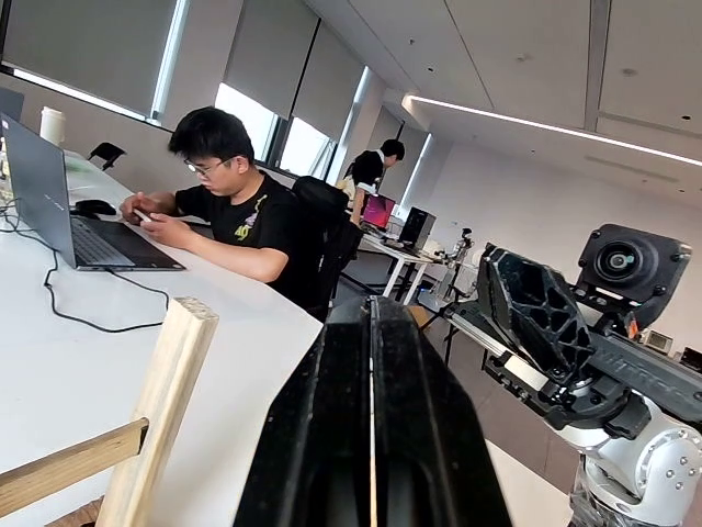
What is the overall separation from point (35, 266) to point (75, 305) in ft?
0.527

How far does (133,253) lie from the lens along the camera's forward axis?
0.837m

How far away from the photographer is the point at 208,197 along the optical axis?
4.131 ft

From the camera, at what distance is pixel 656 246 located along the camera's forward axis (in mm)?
206

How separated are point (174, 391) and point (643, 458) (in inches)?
12.08

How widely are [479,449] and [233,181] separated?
3.882 feet

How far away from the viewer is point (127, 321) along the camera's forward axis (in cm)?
59.7

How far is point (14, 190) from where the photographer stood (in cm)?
75.7

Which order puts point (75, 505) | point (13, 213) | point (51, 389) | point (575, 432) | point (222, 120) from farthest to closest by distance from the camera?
point (222, 120) > point (13, 213) > point (51, 389) > point (75, 505) > point (575, 432)

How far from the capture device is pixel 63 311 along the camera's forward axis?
0.551 meters

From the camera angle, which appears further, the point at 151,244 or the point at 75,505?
the point at 151,244

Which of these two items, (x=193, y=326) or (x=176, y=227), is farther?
(x=176, y=227)

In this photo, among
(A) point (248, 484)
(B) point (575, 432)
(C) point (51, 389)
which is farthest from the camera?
(C) point (51, 389)

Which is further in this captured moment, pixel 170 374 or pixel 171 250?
pixel 171 250

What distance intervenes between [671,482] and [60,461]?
1.192 ft

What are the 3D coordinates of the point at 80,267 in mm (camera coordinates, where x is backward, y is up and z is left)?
(-685, 36, 578)

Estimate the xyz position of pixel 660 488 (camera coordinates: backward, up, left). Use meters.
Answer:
(-0.198, -0.123, -0.181)

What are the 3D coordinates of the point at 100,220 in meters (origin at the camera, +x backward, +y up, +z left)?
(-0.948, 0.184, 0.743)

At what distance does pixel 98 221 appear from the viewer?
941 millimetres

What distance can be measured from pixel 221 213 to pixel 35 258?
59.9 centimetres

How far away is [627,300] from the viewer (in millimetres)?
213

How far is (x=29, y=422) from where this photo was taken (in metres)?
0.362

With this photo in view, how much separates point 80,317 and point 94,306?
4.8cm
